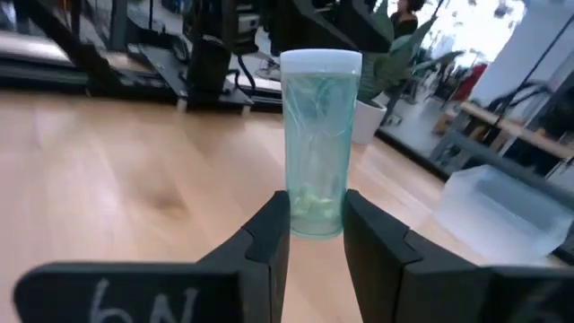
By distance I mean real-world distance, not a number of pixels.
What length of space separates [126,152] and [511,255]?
17.86 inches

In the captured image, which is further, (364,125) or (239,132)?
(364,125)

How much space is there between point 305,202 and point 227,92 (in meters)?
0.416

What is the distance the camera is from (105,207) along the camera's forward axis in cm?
23.0

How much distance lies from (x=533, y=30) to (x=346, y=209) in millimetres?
4021

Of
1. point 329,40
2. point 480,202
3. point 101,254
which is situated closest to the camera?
point 101,254

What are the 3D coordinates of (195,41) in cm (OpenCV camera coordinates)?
(-13.1, -16.9, 40.4)

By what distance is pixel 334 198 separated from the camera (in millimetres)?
103

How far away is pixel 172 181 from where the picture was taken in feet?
0.941

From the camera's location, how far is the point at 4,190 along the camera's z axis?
0.698ft

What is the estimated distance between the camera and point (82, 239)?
7.84 inches

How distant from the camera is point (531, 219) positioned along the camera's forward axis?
0.436 m

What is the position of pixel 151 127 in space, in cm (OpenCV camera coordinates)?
(-17.3, -4.3, 36.5)

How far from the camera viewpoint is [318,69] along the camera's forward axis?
89 millimetres

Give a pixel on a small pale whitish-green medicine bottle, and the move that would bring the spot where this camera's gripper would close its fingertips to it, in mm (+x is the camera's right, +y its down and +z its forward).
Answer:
[318, 144], offset (0, -24, -11)

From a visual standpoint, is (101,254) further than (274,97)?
No

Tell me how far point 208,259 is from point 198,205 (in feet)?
0.715

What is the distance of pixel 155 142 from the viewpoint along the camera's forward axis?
0.339 meters
